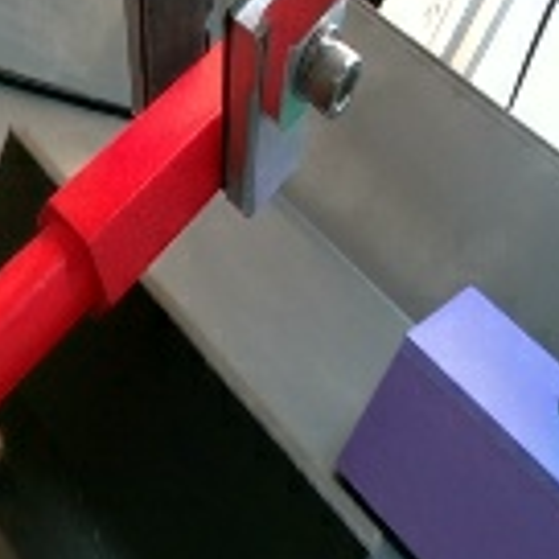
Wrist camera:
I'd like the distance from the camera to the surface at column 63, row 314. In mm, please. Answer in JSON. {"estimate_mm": 118}
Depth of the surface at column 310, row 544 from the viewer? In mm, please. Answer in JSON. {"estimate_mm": 134}
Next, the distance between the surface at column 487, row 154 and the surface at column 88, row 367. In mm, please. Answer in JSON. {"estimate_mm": 451}
